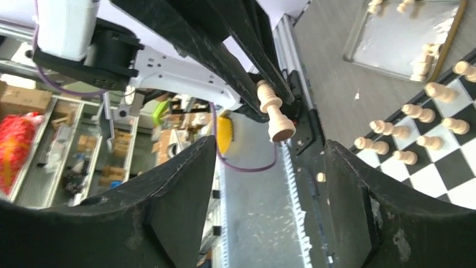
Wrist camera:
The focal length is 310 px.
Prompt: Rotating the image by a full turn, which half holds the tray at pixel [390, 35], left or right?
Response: Right

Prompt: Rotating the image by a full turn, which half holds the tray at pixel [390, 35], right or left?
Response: Right

